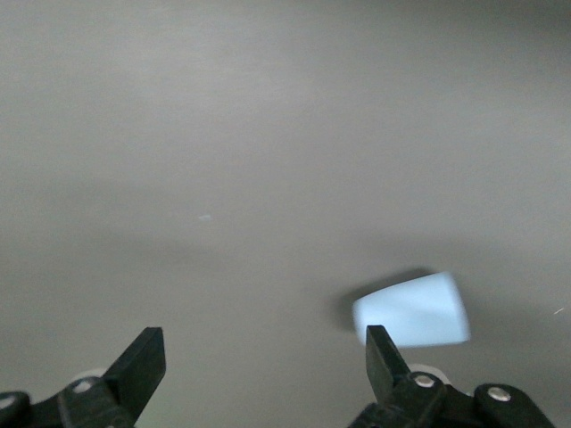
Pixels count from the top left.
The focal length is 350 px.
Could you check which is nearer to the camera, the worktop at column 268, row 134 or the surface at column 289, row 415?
Out of the worktop at column 268, row 134 and the surface at column 289, row 415, closest to the camera is the worktop at column 268, row 134.
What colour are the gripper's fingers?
Black
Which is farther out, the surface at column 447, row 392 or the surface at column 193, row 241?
Checking the surface at column 447, row 392 against the surface at column 193, row 241, the farther from the camera turns out to be the surface at column 193, row 241.
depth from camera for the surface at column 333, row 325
The surface at column 333, row 325 sits 17.8 inches from the camera.
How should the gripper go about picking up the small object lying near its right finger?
Centre the open fingers over it first, then close them gently on its sides.
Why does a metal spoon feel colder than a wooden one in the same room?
Metal conducts heat away from your hand faster than wood does.
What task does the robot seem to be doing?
Probably reaching for a small object
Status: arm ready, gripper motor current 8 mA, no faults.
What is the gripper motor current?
8 mA
